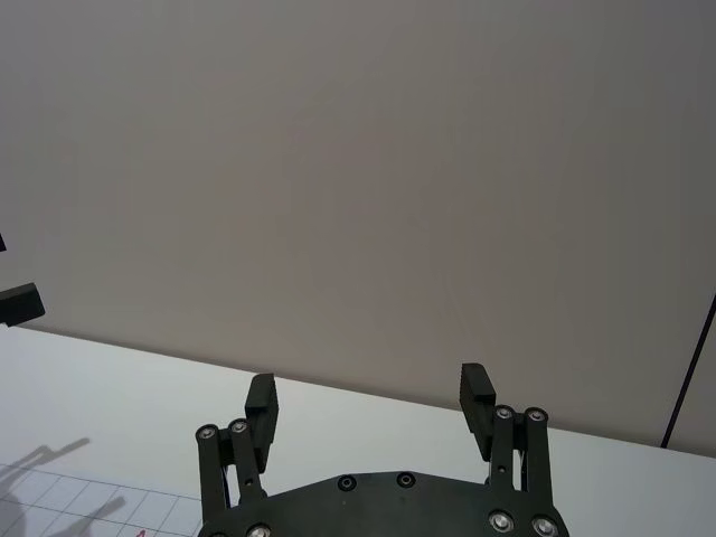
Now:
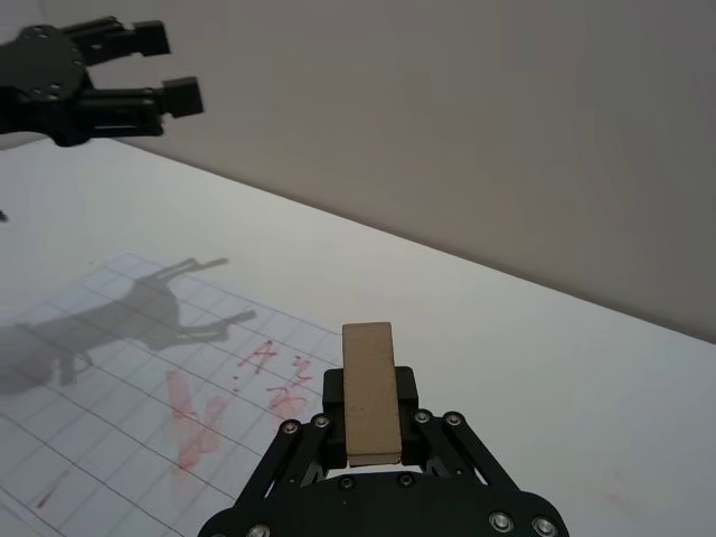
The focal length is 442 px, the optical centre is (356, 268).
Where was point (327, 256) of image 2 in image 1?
[202, 413]
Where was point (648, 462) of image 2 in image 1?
out of view
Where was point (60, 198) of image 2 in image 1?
out of view
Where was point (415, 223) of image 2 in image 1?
[289, 361]
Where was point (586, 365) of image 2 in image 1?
[463, 477]
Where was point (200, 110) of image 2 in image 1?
[43, 312]
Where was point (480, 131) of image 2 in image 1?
[332, 275]
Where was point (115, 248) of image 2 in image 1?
out of view
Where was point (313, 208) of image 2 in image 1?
[185, 360]
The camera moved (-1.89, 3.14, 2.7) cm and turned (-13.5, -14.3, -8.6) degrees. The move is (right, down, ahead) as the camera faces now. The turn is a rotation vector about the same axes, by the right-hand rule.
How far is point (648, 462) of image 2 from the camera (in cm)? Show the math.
Same point in image 1: out of view, so can't triangulate
Depth by eye: about 28.4 cm
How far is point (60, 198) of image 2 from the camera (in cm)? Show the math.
Same point in image 1: out of view, so can't triangulate
Depth by eye: about 52.9 cm
